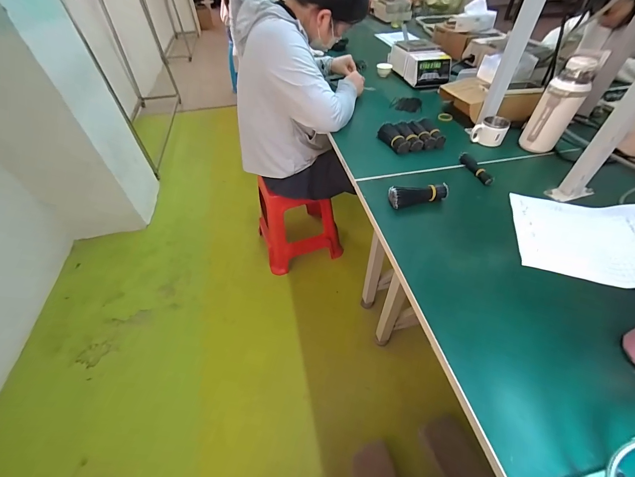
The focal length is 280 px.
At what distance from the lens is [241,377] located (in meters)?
0.979

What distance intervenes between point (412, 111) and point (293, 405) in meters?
1.079

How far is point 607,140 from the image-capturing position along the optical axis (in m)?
0.531

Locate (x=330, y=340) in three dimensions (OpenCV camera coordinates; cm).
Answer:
(5.6, 45.1, 125.3)

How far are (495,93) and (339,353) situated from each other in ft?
3.519

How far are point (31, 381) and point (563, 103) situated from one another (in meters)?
1.910

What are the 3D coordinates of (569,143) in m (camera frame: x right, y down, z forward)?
(0.693, -0.261, 0.774)

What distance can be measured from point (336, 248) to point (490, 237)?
89.2 cm

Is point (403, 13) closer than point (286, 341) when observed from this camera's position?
No

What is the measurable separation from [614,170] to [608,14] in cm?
91.2

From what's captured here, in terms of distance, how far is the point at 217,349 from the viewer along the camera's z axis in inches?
39.90

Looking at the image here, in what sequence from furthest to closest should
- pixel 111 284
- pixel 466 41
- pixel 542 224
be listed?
pixel 111 284 > pixel 466 41 > pixel 542 224

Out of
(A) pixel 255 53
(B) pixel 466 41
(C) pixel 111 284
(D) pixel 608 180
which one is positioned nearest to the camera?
(D) pixel 608 180

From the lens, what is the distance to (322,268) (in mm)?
1450

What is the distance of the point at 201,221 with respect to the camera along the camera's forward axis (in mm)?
1692

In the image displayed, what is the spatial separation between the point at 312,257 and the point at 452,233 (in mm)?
869

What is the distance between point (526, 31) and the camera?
2.186ft

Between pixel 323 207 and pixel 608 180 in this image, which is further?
pixel 323 207

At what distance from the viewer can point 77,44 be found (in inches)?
50.43

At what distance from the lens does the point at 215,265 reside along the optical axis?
136.2 centimetres

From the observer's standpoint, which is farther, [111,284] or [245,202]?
[245,202]

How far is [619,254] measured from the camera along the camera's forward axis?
19.64 inches

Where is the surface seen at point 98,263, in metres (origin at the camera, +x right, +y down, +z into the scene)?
(-1.149, 0.129, 1.480)
